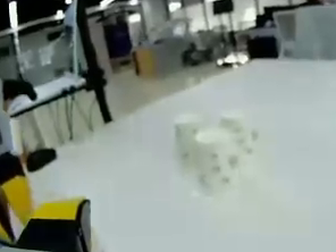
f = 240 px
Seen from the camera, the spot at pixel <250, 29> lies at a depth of four hundred fifty-one centimetres.
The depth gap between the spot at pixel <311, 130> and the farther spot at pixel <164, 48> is four hundred seventy-nine centimetres.
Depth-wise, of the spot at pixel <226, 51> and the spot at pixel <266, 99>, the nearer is the spot at pixel <266, 99>.
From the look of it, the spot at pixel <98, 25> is five hundred forty-two centimetres from the camera.
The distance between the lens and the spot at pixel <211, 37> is five hundred seventeen centimetres.
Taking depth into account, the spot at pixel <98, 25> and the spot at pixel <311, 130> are five hundred ninety-four centimetres apart.
